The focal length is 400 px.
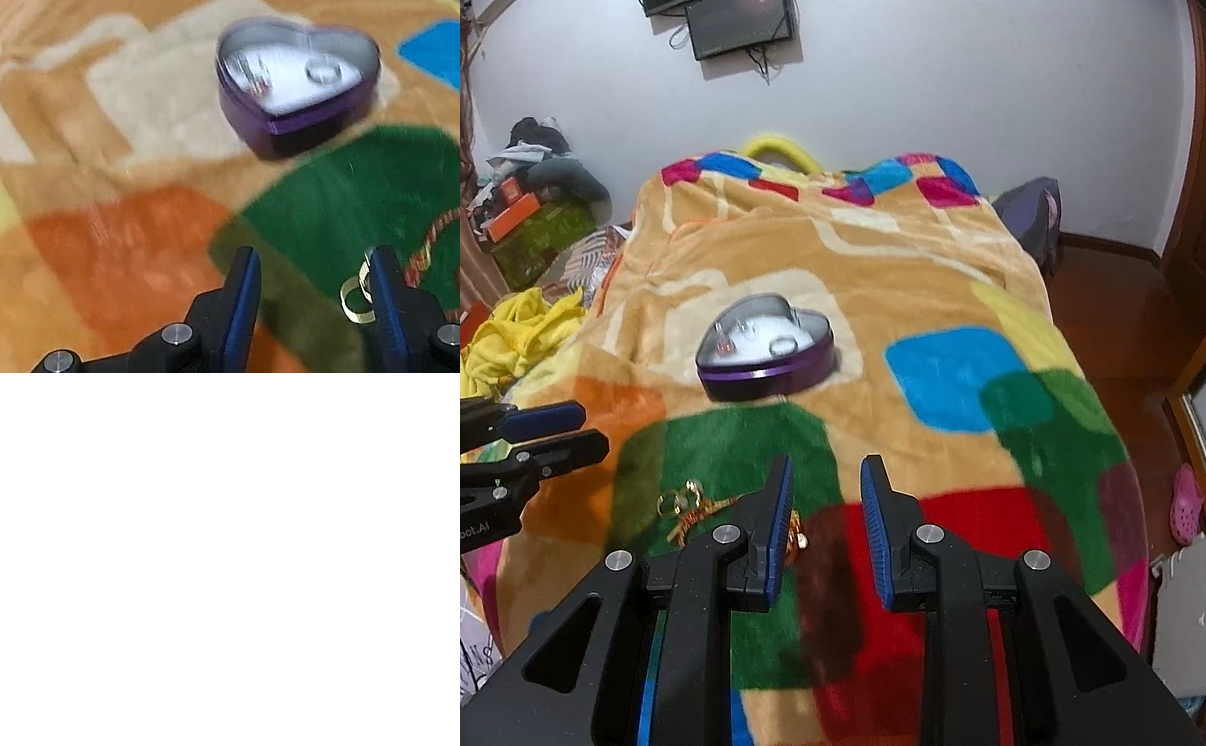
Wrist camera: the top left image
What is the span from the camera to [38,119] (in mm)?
238

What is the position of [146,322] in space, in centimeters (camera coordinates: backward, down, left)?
(-14.2, 5.0, 3.2)

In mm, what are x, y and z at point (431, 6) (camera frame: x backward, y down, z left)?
(-295, -158, -171)

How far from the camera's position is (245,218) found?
197 millimetres

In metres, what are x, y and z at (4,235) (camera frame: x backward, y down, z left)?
(-0.166, 0.024, 0.106)

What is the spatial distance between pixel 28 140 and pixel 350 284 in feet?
0.649

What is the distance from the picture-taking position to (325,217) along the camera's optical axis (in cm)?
19.3

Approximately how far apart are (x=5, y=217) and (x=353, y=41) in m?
0.222

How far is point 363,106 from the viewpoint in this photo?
22.0 centimetres

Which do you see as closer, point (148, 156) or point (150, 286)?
point (150, 286)

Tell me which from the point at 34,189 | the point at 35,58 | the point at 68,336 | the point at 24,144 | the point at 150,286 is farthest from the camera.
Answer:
the point at 35,58

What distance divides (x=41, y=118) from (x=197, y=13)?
0.469 feet

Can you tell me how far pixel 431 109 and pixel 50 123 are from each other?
242 millimetres

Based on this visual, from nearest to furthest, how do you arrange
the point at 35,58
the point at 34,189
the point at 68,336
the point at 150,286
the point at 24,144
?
1. the point at 68,336
2. the point at 150,286
3. the point at 34,189
4. the point at 24,144
5. the point at 35,58

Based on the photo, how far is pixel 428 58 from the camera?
259 mm

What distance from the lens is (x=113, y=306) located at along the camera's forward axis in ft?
0.474

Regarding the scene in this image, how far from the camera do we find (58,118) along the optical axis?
0.790ft

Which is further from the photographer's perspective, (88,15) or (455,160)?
(88,15)

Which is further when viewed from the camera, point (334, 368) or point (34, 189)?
point (34, 189)

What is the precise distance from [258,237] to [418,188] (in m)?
0.087

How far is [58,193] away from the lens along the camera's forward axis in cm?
18.5

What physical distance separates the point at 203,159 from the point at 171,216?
38 millimetres

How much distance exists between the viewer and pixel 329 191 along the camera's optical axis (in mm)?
201
